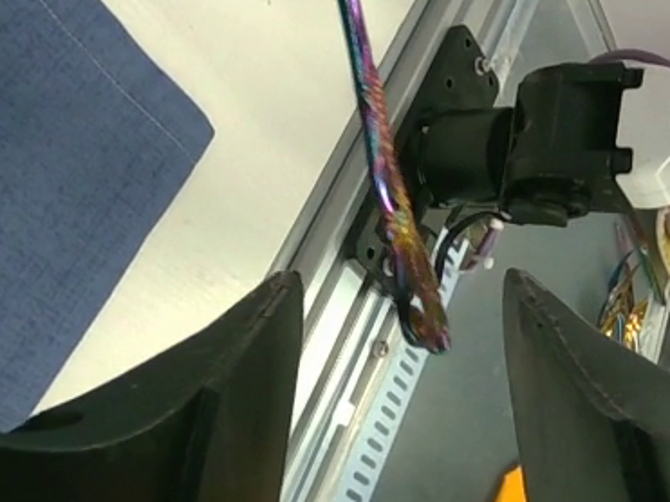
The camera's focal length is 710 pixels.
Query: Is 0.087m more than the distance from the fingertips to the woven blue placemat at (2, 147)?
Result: no
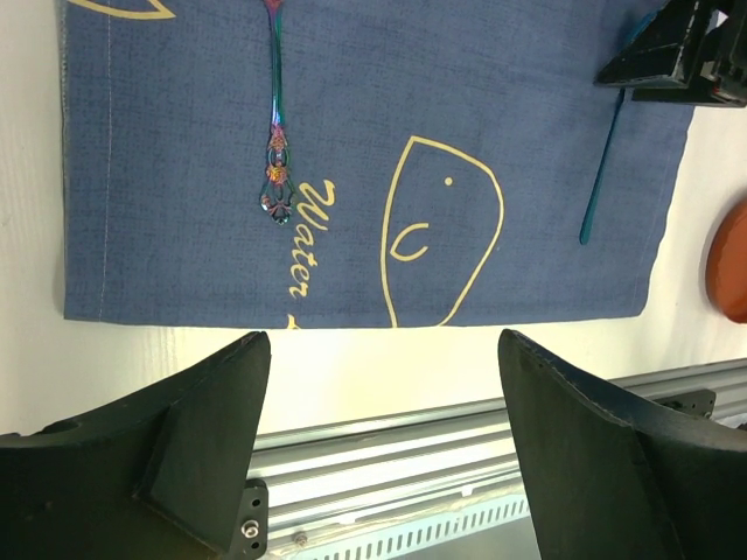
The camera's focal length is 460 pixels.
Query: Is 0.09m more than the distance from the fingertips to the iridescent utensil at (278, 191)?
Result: no
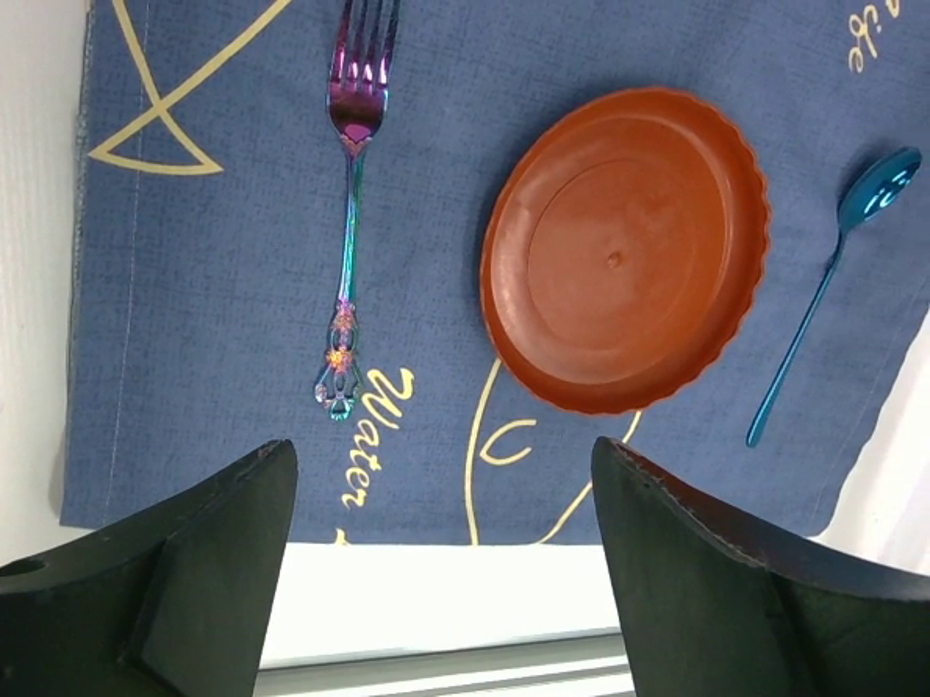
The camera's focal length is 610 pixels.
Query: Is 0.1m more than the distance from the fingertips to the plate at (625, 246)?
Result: no
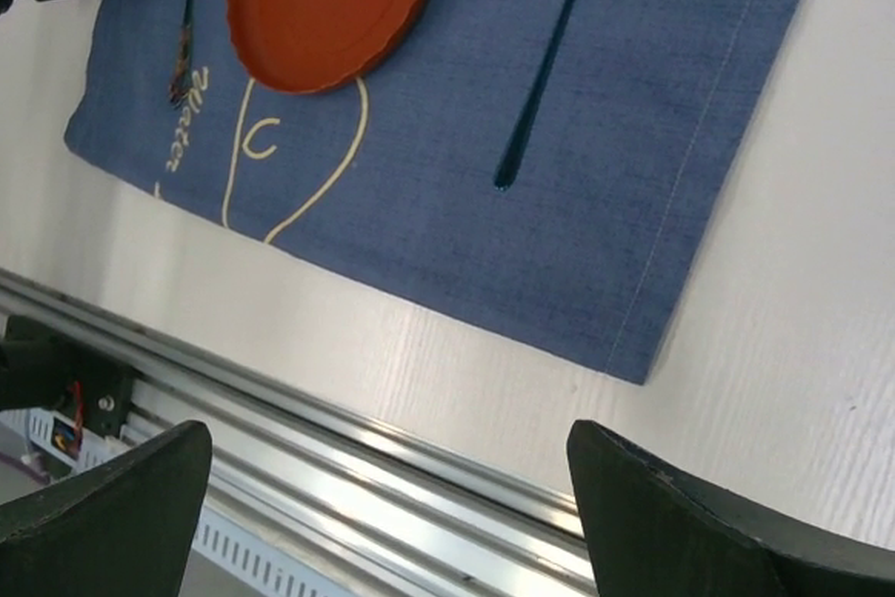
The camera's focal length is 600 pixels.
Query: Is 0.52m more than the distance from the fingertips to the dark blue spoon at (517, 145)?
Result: yes
